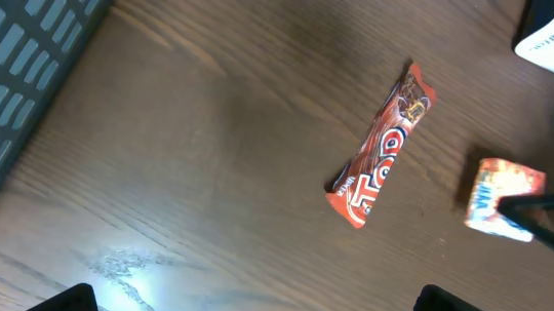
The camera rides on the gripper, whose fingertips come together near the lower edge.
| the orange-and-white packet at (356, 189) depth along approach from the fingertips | 9 inches |
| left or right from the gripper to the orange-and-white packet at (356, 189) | right |
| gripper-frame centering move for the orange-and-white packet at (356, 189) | right: 4 inches, down: 3 inches |
